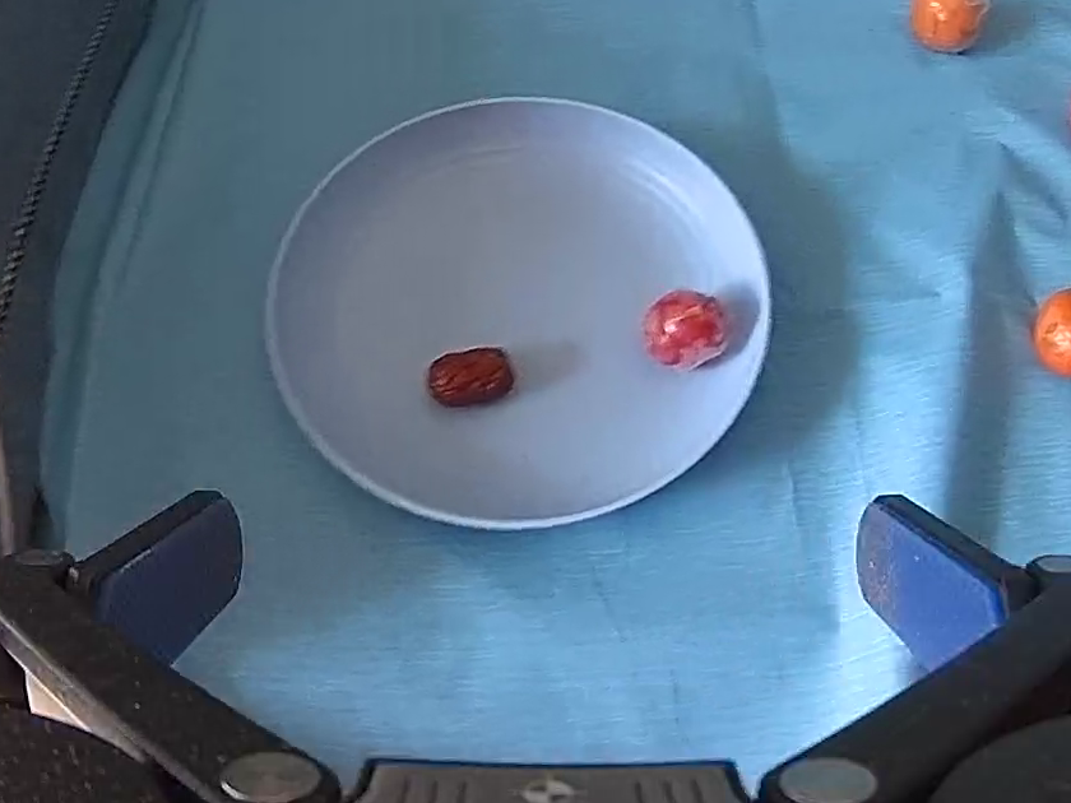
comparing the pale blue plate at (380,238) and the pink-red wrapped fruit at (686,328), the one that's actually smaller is the pink-red wrapped fruit.
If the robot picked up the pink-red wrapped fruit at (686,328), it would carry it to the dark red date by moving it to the left in the frame.
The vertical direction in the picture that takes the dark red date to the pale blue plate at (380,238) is up.
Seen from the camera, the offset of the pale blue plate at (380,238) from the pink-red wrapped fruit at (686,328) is 121 millimetres left, 34 millimetres up and 46 millimetres forward.
